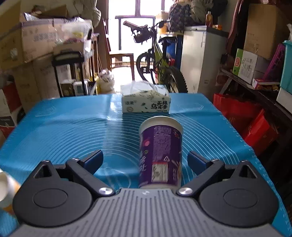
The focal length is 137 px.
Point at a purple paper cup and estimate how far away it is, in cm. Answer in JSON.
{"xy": [160, 153], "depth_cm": 17.2}
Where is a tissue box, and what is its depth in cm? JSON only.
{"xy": [146, 102], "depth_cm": 34.8}
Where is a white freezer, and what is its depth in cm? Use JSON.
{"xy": [199, 58], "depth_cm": 116.8}
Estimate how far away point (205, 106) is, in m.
0.41
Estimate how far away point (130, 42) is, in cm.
244.0
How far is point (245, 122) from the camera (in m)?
0.79
